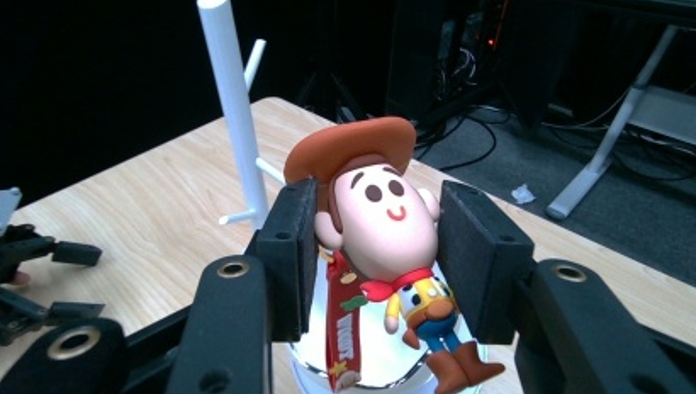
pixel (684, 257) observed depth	1.20 metres
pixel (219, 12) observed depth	0.23 metres
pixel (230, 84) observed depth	0.25 metres
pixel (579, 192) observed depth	1.38 metres
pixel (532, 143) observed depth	1.67 metres
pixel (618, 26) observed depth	1.53 metres
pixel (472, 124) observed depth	1.80 metres
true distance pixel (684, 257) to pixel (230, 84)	1.55 metres
